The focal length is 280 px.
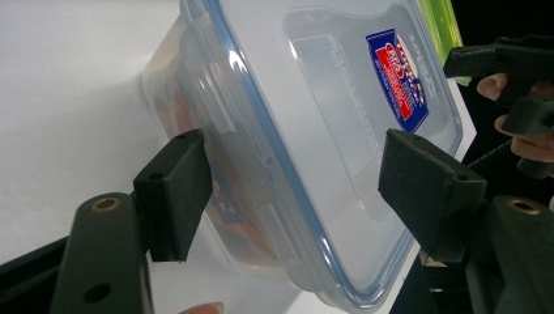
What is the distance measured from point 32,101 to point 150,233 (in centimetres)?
7.5

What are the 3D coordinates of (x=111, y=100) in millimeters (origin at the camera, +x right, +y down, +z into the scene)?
(-68, -23, 116)

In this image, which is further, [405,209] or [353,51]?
[353,51]

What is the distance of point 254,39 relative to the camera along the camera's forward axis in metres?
0.082

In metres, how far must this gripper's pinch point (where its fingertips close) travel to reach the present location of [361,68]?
0.044

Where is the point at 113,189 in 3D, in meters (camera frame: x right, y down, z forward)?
(-0.063, 0.012, 0.109)

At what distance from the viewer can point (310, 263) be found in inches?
3.11

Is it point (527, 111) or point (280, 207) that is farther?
point (527, 111)

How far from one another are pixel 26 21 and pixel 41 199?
65 millimetres

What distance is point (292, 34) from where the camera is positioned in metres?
0.094

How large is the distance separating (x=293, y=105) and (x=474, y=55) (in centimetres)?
21.8

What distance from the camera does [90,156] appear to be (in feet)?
0.348

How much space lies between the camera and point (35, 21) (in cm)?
10.4

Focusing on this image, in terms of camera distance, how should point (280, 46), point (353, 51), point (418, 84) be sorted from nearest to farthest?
point (280, 46), point (353, 51), point (418, 84)

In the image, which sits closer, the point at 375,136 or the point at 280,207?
the point at 280,207

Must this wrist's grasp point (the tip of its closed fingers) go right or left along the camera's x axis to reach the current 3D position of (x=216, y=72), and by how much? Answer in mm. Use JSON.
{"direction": "left", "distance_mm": 20}

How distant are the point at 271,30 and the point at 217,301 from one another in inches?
4.46

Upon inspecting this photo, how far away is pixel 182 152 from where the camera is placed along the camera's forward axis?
0.076 metres

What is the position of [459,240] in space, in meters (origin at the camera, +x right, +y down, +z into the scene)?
(0.043, 0.020, 0.067)

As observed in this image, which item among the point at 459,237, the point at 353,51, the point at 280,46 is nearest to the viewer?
the point at 459,237

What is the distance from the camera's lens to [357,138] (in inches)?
3.98

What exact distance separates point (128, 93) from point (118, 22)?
0.033m

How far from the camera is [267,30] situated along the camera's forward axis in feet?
0.284

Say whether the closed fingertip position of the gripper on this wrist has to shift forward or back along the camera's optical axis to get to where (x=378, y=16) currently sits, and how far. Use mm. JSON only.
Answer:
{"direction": "forward", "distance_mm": 35}

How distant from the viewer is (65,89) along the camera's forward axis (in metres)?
0.106

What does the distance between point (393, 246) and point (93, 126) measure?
12.2cm

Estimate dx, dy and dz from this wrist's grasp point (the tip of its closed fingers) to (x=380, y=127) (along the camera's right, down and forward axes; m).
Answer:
(0.036, -0.007, 0.003)
